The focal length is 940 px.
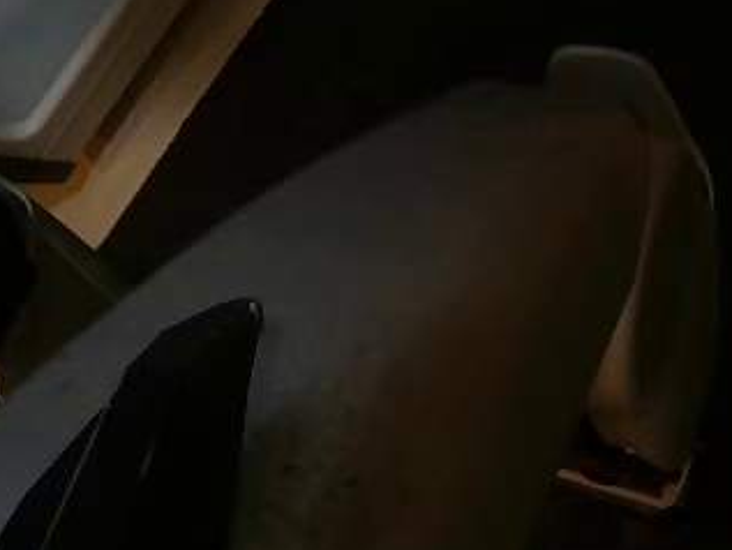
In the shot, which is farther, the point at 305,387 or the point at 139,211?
the point at 139,211

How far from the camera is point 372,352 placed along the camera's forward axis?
13.1 centimetres

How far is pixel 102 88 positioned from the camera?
2.153 feet

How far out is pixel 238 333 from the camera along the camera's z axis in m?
0.10

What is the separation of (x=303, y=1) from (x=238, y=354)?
1.862 feet

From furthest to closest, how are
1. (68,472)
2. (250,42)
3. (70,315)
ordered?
(250,42)
(70,315)
(68,472)

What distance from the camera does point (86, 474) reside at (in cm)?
8.4

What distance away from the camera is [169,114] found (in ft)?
2.26

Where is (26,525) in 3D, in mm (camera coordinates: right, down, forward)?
(-27, 20, 81)

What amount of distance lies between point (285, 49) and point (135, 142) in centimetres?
14.1

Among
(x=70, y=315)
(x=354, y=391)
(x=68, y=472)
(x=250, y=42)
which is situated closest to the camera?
(x=68, y=472)

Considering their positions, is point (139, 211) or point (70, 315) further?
point (139, 211)

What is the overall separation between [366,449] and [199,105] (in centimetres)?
59.4

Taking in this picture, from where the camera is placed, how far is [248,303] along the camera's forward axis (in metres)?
0.11

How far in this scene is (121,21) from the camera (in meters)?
0.62

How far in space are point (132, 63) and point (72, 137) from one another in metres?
0.07

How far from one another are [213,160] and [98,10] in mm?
133

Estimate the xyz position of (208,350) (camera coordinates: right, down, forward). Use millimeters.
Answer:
(-16, 7, 98)

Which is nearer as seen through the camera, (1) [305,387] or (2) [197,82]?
(1) [305,387]

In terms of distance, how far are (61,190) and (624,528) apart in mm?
469

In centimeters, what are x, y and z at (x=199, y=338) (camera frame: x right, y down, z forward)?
(-1.7, 0.6, 10.0)

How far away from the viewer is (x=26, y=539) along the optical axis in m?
0.08

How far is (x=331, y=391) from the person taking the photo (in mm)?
124
